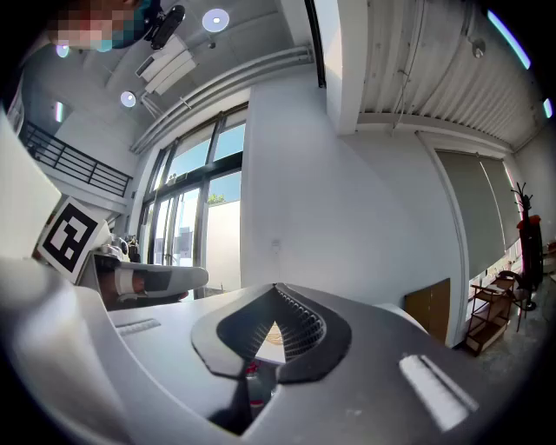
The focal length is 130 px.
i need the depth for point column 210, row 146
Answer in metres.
Roughly 2.180 m
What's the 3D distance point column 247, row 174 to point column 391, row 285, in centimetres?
Roughly 178.9 cm
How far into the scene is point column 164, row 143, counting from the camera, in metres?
Roughly 2.990 m
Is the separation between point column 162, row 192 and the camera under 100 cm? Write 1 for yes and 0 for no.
0
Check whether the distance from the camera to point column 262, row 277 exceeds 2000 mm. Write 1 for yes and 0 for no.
0
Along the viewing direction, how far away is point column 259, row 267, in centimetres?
Roughly 119.2 cm
